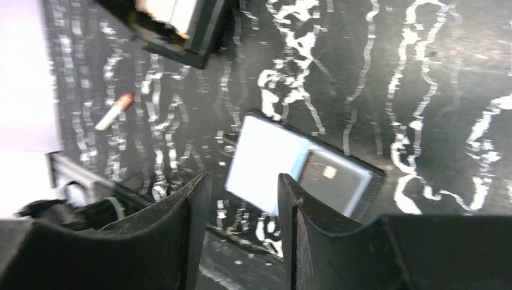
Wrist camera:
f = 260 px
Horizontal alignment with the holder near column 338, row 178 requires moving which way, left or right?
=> Right
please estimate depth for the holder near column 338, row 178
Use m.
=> 0.244 m
